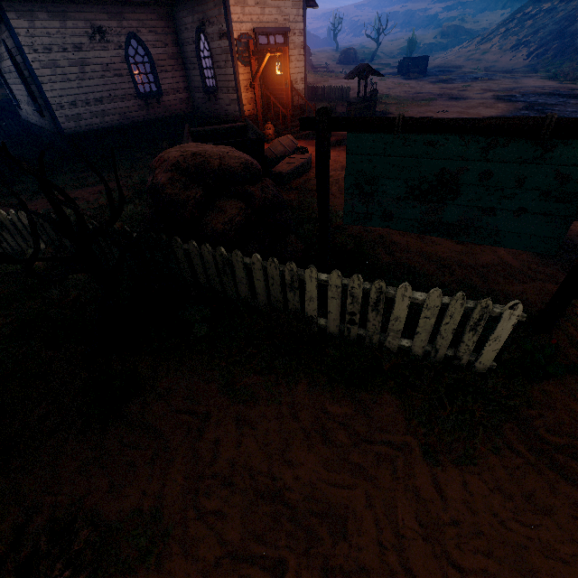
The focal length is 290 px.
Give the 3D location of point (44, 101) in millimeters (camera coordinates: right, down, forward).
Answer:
(-9147, -7016, 10820)

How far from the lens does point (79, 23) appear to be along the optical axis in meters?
10.6

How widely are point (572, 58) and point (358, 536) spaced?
1764 inches

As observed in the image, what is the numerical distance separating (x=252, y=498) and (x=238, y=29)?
1425cm

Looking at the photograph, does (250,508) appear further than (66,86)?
No

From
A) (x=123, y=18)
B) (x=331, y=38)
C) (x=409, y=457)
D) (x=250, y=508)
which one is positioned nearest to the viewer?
(x=250, y=508)

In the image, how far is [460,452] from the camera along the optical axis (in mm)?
2611

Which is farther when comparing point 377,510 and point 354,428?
point 354,428

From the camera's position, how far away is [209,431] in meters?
2.88

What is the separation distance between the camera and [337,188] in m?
7.67

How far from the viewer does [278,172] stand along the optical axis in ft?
26.0

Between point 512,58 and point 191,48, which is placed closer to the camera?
point 191,48

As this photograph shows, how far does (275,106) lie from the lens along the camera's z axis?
12.4 m

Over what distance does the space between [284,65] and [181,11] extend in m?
5.17

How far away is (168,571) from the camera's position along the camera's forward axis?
2117 mm

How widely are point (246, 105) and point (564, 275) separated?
1244cm

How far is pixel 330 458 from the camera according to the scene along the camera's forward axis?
8.67 feet

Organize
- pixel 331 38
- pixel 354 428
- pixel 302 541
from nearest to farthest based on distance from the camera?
1. pixel 302 541
2. pixel 354 428
3. pixel 331 38

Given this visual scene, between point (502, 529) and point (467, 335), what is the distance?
156 cm

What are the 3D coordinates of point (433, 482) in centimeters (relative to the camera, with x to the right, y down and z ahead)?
(123, 164, 244)

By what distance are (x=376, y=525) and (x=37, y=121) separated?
20054 mm

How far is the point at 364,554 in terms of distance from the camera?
2105mm

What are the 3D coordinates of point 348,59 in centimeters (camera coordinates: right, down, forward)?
(945, -3671, 4616)
